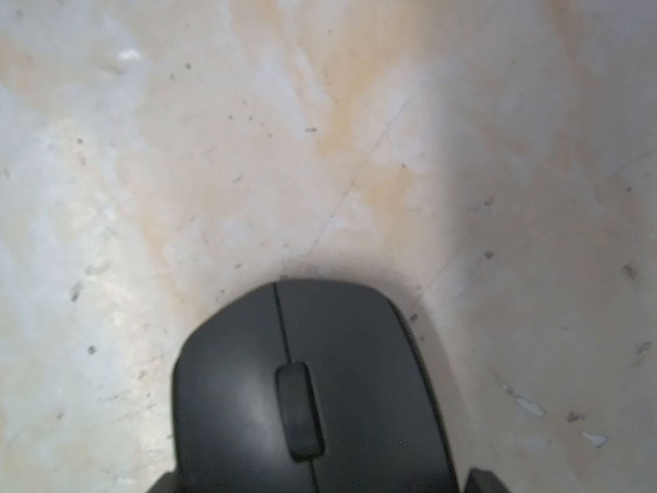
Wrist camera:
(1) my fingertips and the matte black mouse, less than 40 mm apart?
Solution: yes
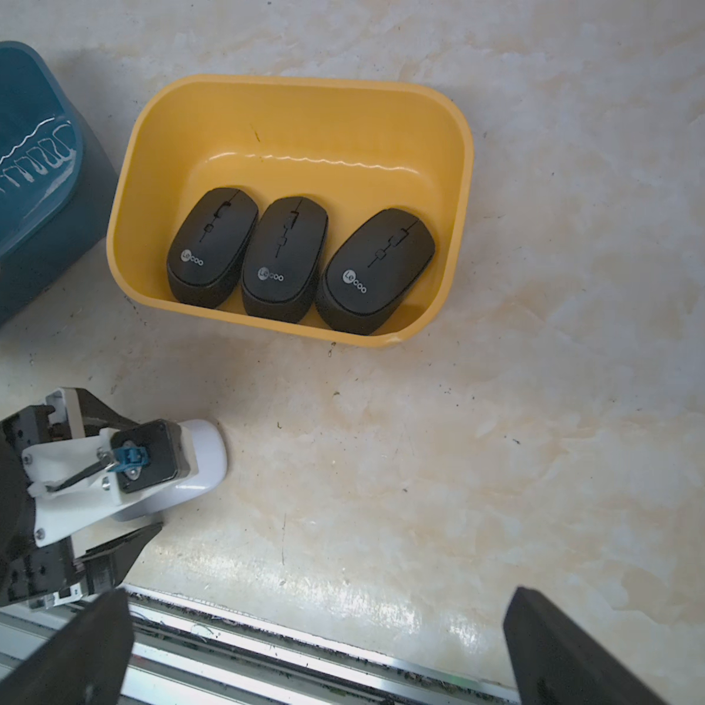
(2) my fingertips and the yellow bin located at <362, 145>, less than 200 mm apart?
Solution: no
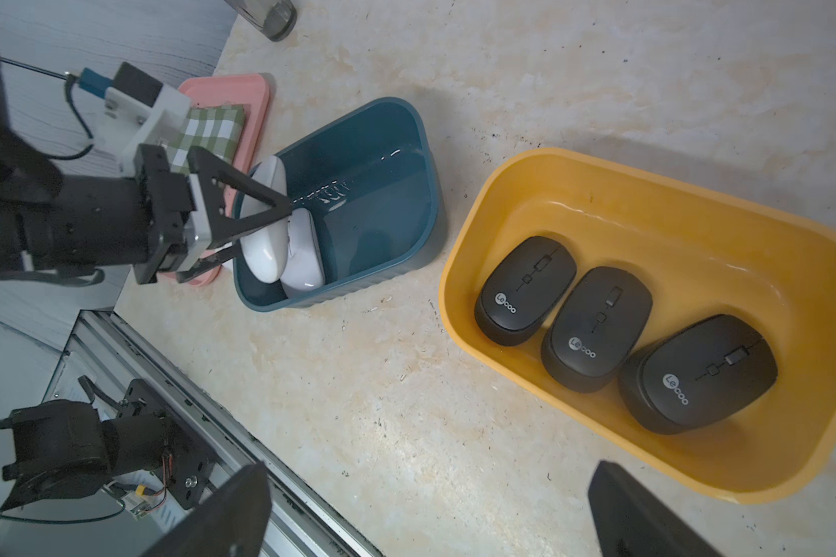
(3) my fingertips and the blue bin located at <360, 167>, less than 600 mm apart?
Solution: yes
